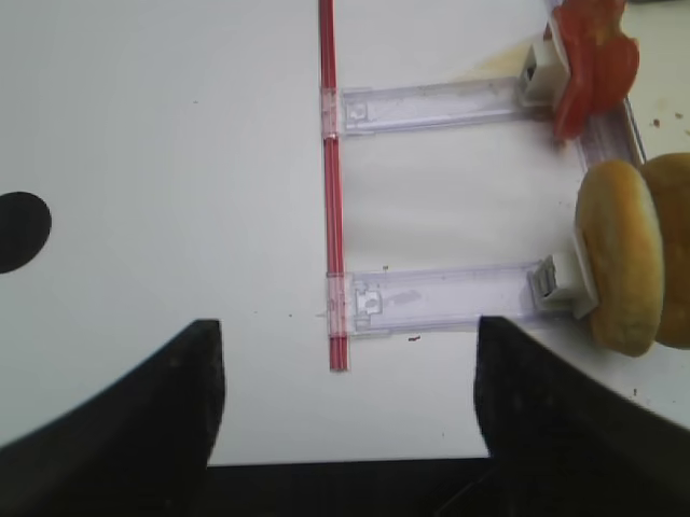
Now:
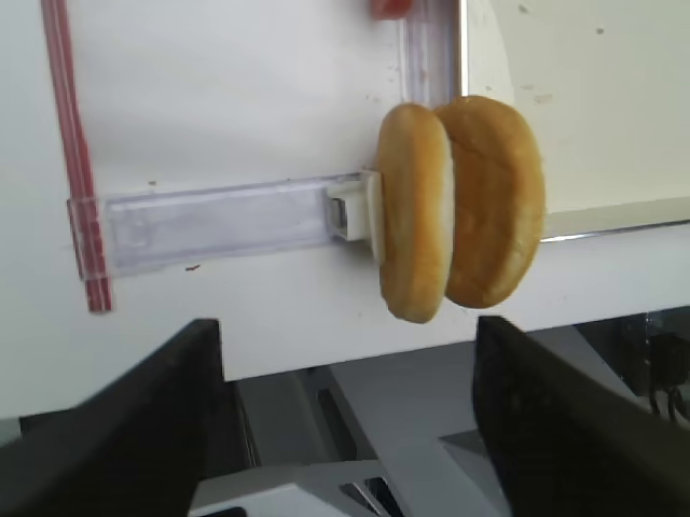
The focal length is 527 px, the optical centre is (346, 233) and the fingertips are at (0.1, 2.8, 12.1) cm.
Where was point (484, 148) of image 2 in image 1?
[678, 183]
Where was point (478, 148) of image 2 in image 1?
[670, 185]
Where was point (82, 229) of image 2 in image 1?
[332, 297]
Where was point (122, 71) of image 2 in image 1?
[372, 188]
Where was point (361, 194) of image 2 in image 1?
[566, 248]
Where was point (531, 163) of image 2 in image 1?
out of view
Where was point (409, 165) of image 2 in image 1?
[609, 193]
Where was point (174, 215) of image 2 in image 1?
[401, 291]
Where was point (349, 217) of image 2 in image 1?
[557, 268]
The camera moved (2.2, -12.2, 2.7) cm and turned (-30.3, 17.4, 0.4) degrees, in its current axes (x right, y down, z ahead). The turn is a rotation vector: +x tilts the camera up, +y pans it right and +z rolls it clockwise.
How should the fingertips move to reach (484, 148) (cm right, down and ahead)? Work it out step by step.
Same point in image 1: (678, 183)
Lens distortion: small
Without the rotation = (678, 183) rotated by (30.3, -17.4, -0.4) degrees = (524, -117)
Shift in y = -117 − 148 = -265 px
Pixels from centre = -117 − 233 = -350 px
Depth = (focal length × move down − pixels from centre × move ahead) ÷ shift = (527 × (-12.2) − (-350) × 2.7) ÷ (-265) = (-6429.4 − (-945)) ÷ (-265) = -5484.4 ÷ (-265) = 20.7 cm
Right of the camera = (x − centre x) × depth ÷ focal length = (484 − 346) × 20.7 ÷ 527 = 5.4 cm
Down from the camera = (y − centre y) × depth ÷ focal length = (148 − 233) × 20.7 ÷ 527 = -3.3 cm
From the fingertips = (right, down, depth) − fingertips = (5.4, -3.3, 20.7) − (0.1, 2.8, 12.1) = (5.3, -6.1, 8.6) cm
Between the fingers? no
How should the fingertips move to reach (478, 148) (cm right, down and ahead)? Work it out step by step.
Same point in image 1: (670, 185)
Lens distortion: small
Without the rotation = (670, 185) rotated by (30.3, -17.4, -0.4) degrees = (516, -115)
Shift in y = -115 − 148 = -263 px
Pixels from centre = -115 − 233 = -348 px
Depth = (focal length × move down − pixels from centre × move ahead) ÷ shift = (527 × (-12.2) − (-348) × 2.7) ÷ (-263) = (-6429.4 − (-939.6)) ÷ (-263) = -5489.8 ÷ (-263) = 20.9 cm
Right of the camera = (x − centre x) × depth ÷ focal length = (478 − 346) × 20.9 ÷ 527 = 5.2 cm
Down from the camera = (y − centre y) × depth ÷ focal length = (148 − 233) × 20.9 ÷ 527 = -3.4 cm
From the fingertips = (right, down, depth) − fingertips = (5.2, -3.4, 20.9) − (0.1, 2.8, 12.1) = (5.1, -6.2, 8.8) cm
Between the fingers? no
